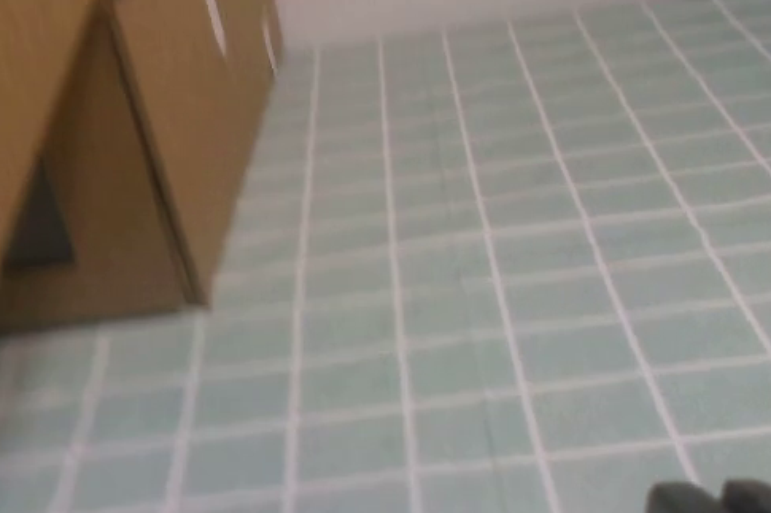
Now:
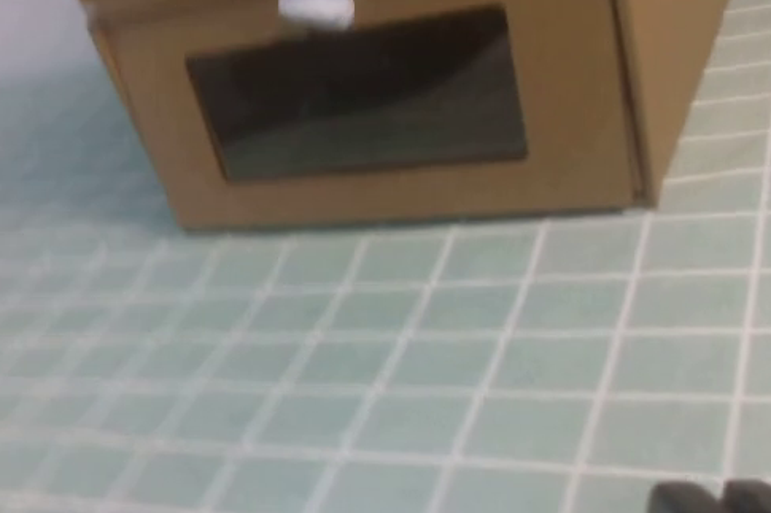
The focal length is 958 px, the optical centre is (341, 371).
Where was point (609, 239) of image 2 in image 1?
[168, 343]
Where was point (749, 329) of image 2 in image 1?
[295, 421]
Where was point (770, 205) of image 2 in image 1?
[305, 297]
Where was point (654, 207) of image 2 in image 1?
[206, 306]
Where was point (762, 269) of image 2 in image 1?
[302, 359]
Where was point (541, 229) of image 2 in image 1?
[102, 338]
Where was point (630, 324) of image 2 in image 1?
[193, 429]
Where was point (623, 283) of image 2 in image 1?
[183, 387]
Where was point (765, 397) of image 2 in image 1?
[314, 485]
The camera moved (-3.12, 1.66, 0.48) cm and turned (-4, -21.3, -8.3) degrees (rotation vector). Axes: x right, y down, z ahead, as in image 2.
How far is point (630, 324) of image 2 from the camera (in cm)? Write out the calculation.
In image 1: (193, 429)
Lens distortion: small
With the camera's turn undone = (193, 429) rotated by (4, 21.3, 8.3) degrees = (550, 366)
Disparity in x = 550 - 630 = -80 px
Pixels from centre = 550 - 341 = 209 px
Depth = (focal length * move right - pixels from centre * move ahead) / disparity = (958 * (-3.12) - 209 * 0.48) / (-80) = (-2988.96 - 100.32) / (-80) = -3089.28 / (-80) = 38.6 cm
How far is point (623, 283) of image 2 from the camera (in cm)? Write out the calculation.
In image 1: (183, 387)
Lens distortion: small
With the camera's turn undone = (183, 387) rotated by (4, 21.3, 8.3) degrees = (547, 322)
Disparity in x = 547 - 623 = -76 px
Pixels from centre = 547 - 341 = 206 px
Depth = (focal length * move right - pixels from centre * move ahead) / disparity = (958 * (-3.12) - 206 * 0.48) / (-76) = (-2988.96 - 98.88) / (-76) = -3087.84 / (-76) = 40.6 cm
